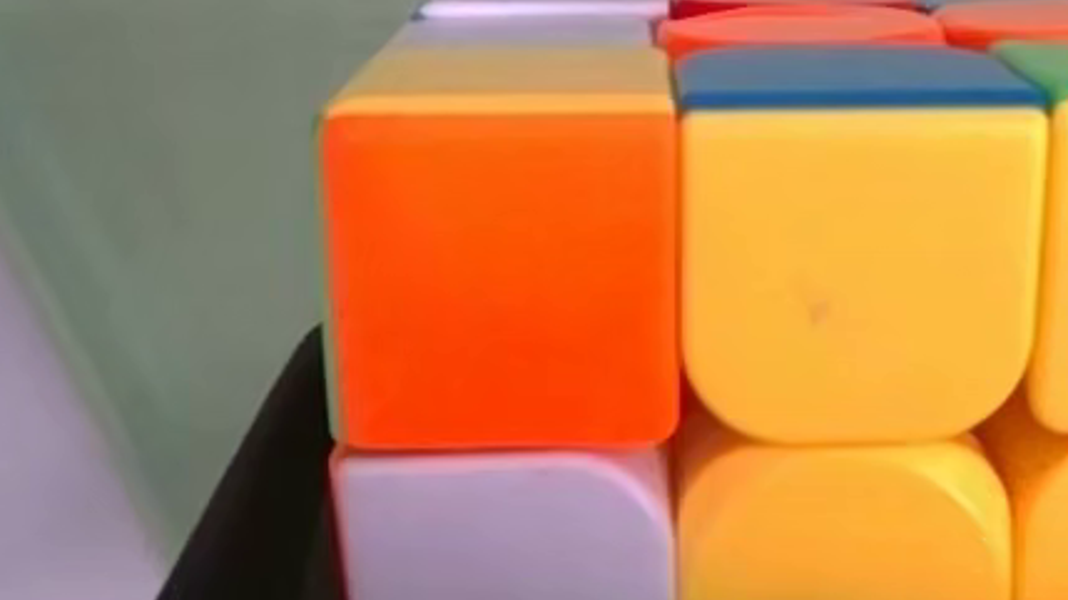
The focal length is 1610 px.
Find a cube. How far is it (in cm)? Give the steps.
Location: (855, 501)
Endpoints: (680, 590), (1011, 593)
Apparent size = sqrt((1011 - 680)**2 + (593 - 590)**2) = 331 px
Real size ~ 2.1 cm
Depth = focal length * real size / apparent size = 1610 * 2.1 / 331 = 10.2 cm
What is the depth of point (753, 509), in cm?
9.9
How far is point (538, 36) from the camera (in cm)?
11.4
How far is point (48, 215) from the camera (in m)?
0.231
